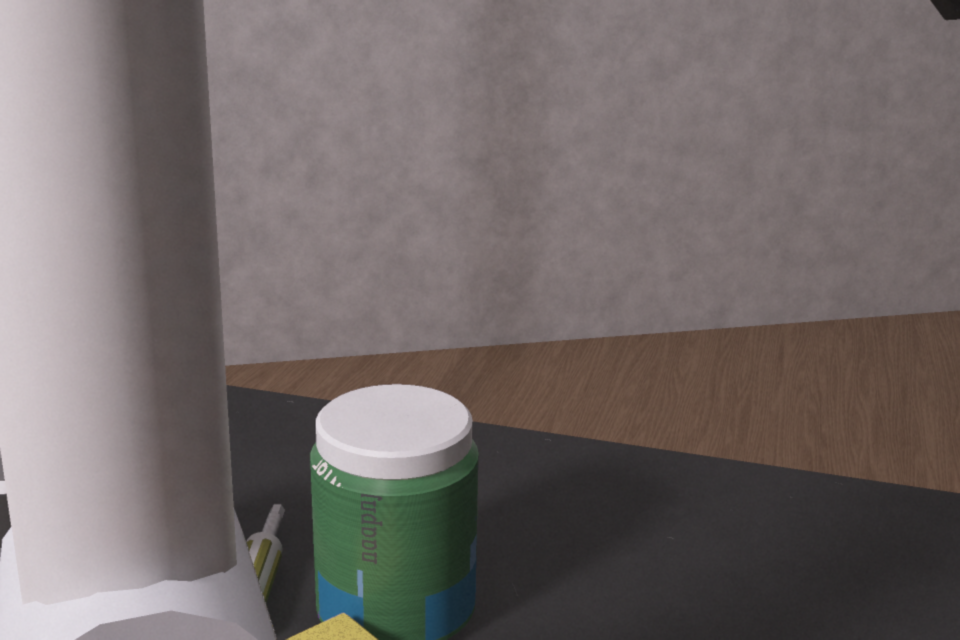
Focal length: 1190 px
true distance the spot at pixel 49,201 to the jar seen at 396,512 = 0.310 m
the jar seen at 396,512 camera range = 0.545 m
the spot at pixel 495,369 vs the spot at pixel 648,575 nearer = the spot at pixel 648,575
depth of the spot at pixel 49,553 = 0.300 m
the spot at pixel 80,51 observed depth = 0.252 m
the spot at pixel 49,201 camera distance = 0.263 m
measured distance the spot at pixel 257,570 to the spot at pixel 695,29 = 2.651 m
